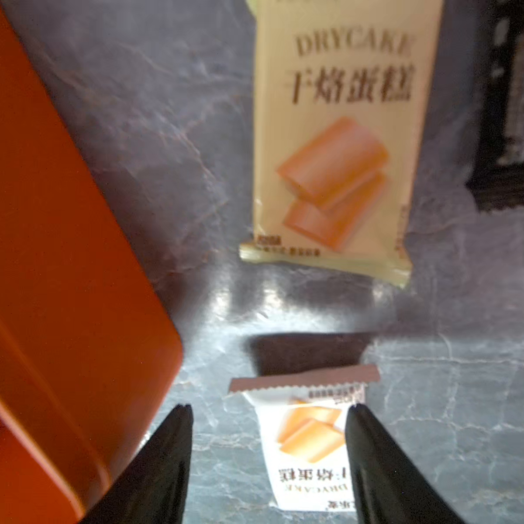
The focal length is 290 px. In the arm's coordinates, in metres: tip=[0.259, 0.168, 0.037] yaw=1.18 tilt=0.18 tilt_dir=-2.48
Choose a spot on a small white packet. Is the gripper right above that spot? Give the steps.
Small white packet: at (301, 402)
Spot straight below the gripper: (273, 387)
Error right in the image ≈ 0.011 m
Error up in the image ≈ -0.005 m
Image right, in the arm's axes = (cos(yaw), sin(yaw)) = (cos(1.18), sin(1.18)) = (0.381, 0.925)
Image up, in the arm's axes = (-sin(yaw), cos(yaw)) = (-0.925, 0.381)
Move = error right · image right + error up · image up = 0.011 · (0.381, 0.925) + (-0.005) · (-0.925, 0.381) = (0.009, 0.008) m
Goal = tip + move = (0.259, 0.168) + (0.009, 0.008) = (0.268, 0.176) m
Length of the move = √(0.009² + 0.008²) = 0.012 m
Lined up (within 0.02 m)? 0.012 < 0.02, so yes
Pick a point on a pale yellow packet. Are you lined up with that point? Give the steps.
Pale yellow packet: at (345, 55)
Spot straight below the gripper: (273, 387)
Error right in the image ≈ 0.016 m
Error up in the image ≈ 0.098 m
Image right, in the arm's axes = (cos(yaw), sin(yaw)) = (cos(1.18), sin(1.18)) = (0.381, 0.925)
Image up, in the arm's axes = (-sin(yaw), cos(yaw)) = (-0.925, 0.381)
Move = error right · image right + error up · image up = 0.016 · (0.381, 0.925) + 0.098 · (-0.925, 0.381) = (-0.085, 0.052) m
Goal = tip + move = (0.259, 0.168) + (-0.085, 0.052) = (0.174, 0.220) m
Length of the move = √((-0.085)² + 0.052²) = 0.100 m
Lined up (within 0.02 m)? 0.100 ≥ 0.02, so no
